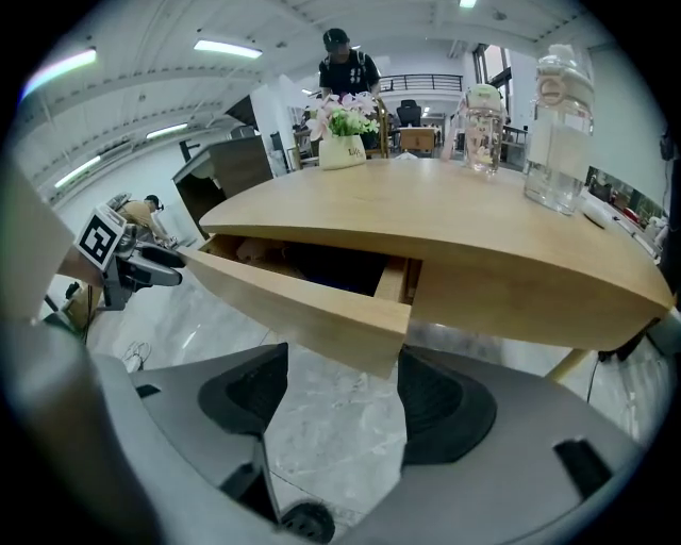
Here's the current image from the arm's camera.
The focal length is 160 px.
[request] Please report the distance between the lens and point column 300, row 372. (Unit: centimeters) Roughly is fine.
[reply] 43 centimeters.
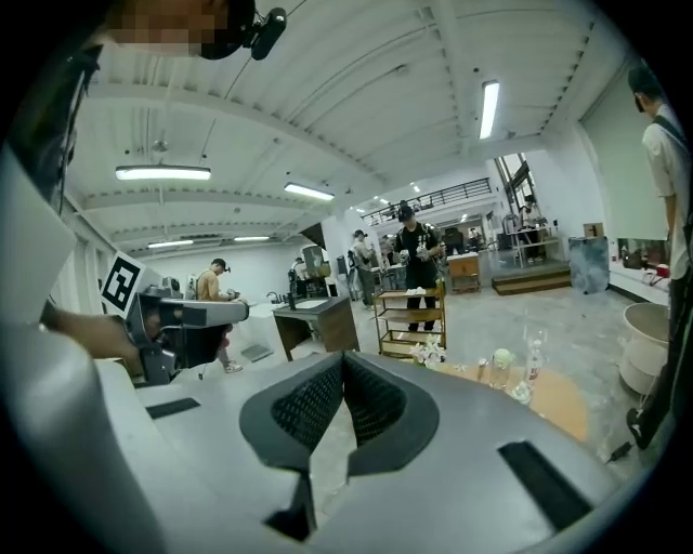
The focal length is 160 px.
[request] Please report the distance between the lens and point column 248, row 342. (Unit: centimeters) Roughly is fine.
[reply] 270 centimeters.
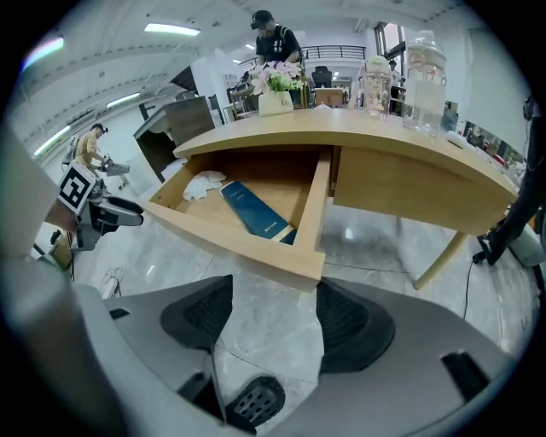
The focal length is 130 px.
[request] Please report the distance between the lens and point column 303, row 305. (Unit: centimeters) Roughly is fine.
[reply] 36 centimeters.
